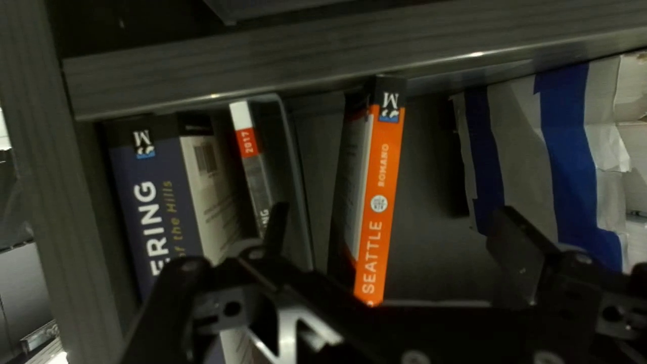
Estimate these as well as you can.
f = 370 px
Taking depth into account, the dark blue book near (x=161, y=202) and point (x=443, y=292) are 479 millimetres apart.
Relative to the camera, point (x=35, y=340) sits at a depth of 5473 millimetres.
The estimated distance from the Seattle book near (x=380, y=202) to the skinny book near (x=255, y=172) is 62 millimetres.
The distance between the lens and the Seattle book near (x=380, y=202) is 169 millimetres.
